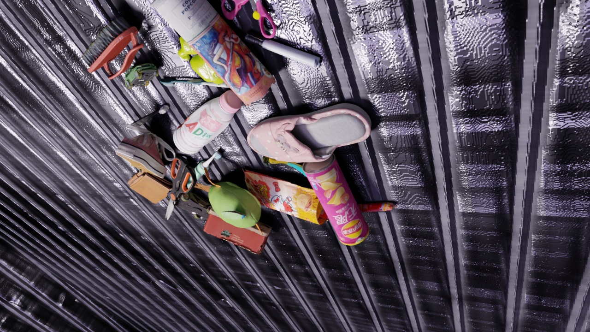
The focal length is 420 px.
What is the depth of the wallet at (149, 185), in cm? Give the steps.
Opposite edges: (131, 178), (167, 196)
Actual size across the line of sight ≈ 11.4 cm
Apparent size = √((167 − 131)² + (196 − 178)²) = 40 px
Distance from the camera = focal length × actual size / apparent size = 420 × 11.4 / 40 = 119.7 cm
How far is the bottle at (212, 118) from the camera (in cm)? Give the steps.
Opposite edges: (177, 149), (237, 96)
Actual size across the line of sight ≈ 16.0 cm
Apparent size = √((237 − 177)² + (149 − 96)²) = 80 px
Distance from the camera = focal length × actual size / apparent size = 420 × 16.0 / 80 = 84.0 cm
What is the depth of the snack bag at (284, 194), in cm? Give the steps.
Opposite edges: (245, 183), (323, 209)
Actual size across the line of sight ≈ 18.9 cm
Apparent size = √((323 − 245)² + (209 − 183)²) = 82 px
Distance from the camera = focal length × actual size / apparent size = 420 × 18.9 / 82 = 96.8 cm
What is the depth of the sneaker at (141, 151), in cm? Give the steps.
Opposite edges: (117, 145), (168, 170)
Actual size across the line of sight ≈ 13.2 cm
Apparent size = √((168 − 117)² + (170 − 145)²) = 57 px
Distance from the camera = focal length × actual size / apparent size = 420 × 13.2 / 57 = 97.3 cm
